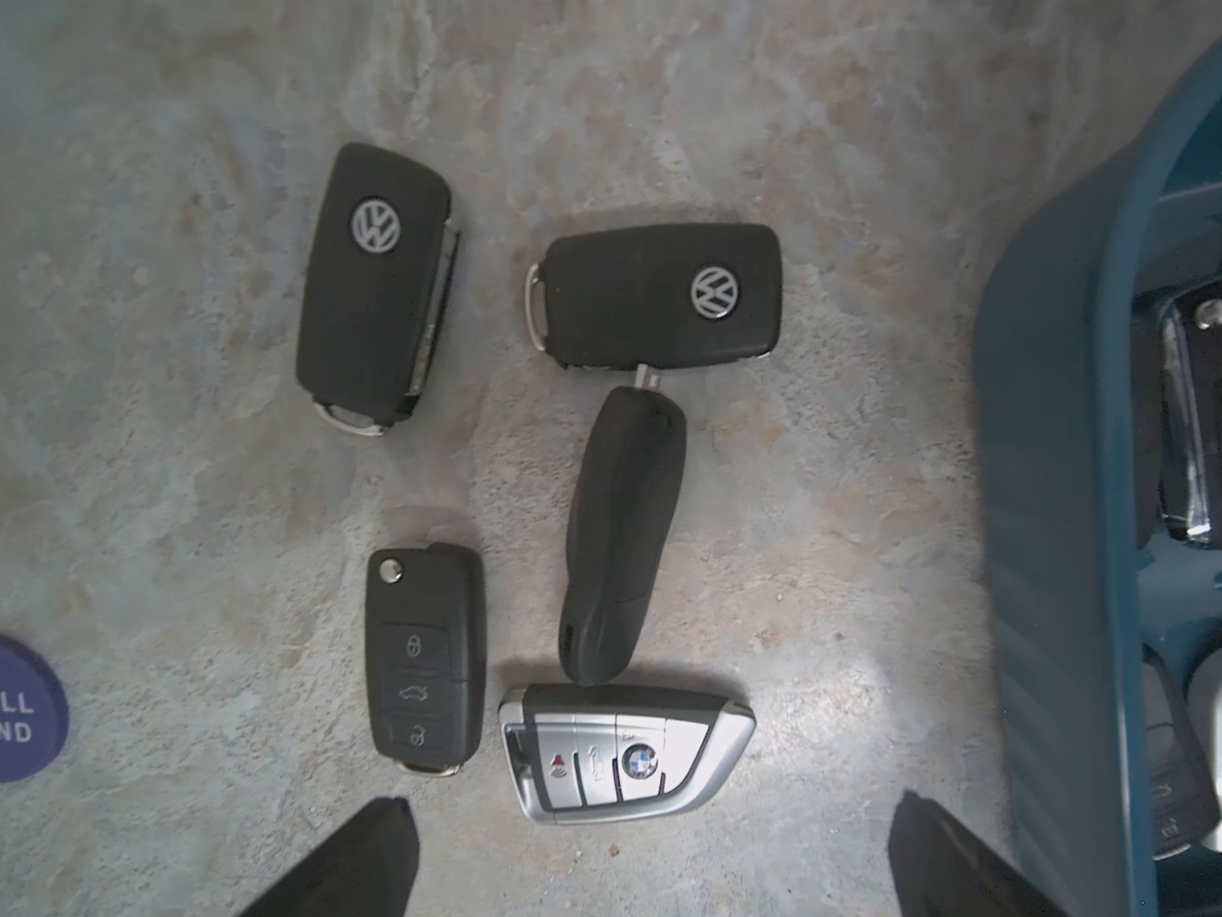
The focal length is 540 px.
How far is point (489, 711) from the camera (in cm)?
17.4
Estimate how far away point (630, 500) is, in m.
0.14
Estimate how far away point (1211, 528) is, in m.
0.14
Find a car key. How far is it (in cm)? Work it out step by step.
Pixel: (613, 752)
Opposite edges: (507, 754), (741, 754)
Size in pixels = 741 - 507 = 234 px
True size ≈ 6.9 cm
Depth = focal length · true size / size in pixels = 540 · 6.9 / 234 = 15.9 cm
